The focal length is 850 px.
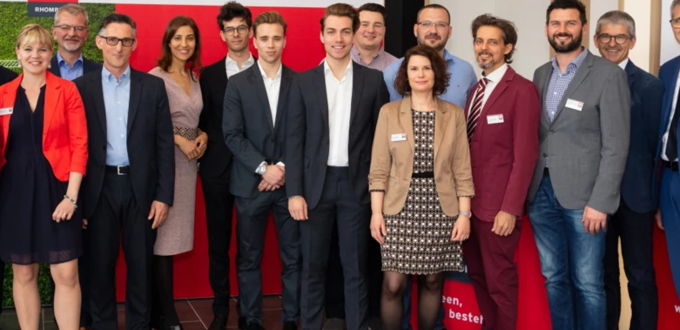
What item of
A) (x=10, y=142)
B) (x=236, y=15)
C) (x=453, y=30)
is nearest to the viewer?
(x=10, y=142)

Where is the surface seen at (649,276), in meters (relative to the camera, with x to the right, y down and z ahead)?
(1.45, 0.53, 4.19)

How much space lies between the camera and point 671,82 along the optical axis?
13.3ft

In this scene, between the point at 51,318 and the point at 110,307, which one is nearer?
the point at 110,307

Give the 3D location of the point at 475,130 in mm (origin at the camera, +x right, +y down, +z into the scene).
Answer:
(628, -162, 4059)

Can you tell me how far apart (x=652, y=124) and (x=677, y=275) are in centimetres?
70

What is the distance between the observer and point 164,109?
4.20 metres

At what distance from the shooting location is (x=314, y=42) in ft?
19.2

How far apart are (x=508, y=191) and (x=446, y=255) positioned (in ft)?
1.34

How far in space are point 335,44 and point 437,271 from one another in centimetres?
117

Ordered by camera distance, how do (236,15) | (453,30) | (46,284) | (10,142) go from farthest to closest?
(453,30) → (46,284) → (236,15) → (10,142)

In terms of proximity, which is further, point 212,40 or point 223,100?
point 212,40

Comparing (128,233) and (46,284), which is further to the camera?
(46,284)

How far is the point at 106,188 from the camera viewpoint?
408 centimetres

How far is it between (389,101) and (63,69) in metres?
1.81

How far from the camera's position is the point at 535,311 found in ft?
14.7

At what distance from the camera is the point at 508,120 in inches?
156

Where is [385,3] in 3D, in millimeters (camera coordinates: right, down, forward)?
(307, -1116, 5963)

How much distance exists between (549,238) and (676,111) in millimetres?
795

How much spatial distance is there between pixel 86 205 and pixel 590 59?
2443 mm

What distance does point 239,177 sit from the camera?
174 inches

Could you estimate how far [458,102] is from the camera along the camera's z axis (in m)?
4.33

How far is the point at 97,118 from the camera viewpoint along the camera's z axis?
4.00 meters
